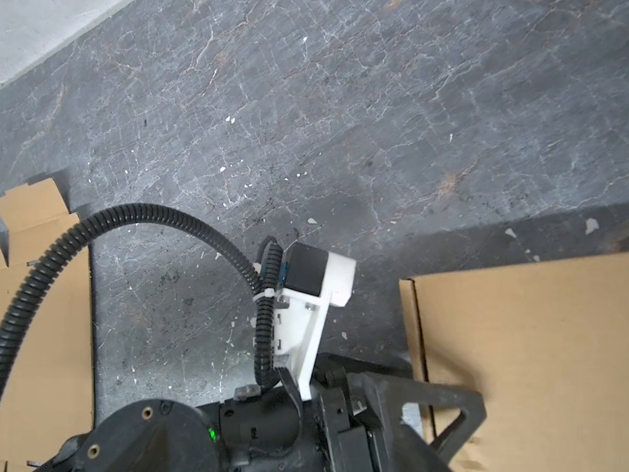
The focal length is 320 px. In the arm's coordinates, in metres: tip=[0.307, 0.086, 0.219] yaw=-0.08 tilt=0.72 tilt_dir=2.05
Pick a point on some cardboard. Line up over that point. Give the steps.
Cardboard: pixel (609, 351)
Going straight down, the gripper lands at: (375, 343)
Error right in the image ≈ 0.142 m
Error up in the image ≈ 0.005 m, after correcting for the viewing angle (in raw pixels, the point is below the landing spot)
Image right, in the arm's axes = (cos(yaw), sin(yaw)) = (cos(-0.08), sin(-0.08)) = (0.997, -0.080)
Image up, in the arm's axes = (-sin(yaw), cos(yaw)) = (0.080, 0.997)
Move = error right × image right + error up × image up = 0.142 × (0.997, -0.080) + 0.005 × (0.080, 0.997) = (0.142, -0.006) m
New position = tip + move = (0.307, 0.086) + (0.142, -0.006) = (0.449, 0.080) m
Distance to move = √(0.142² + (-0.006)²) = 0.142 m
Lined up before moving (within 0.02 m)? 0.142 ≥ 0.02, so no
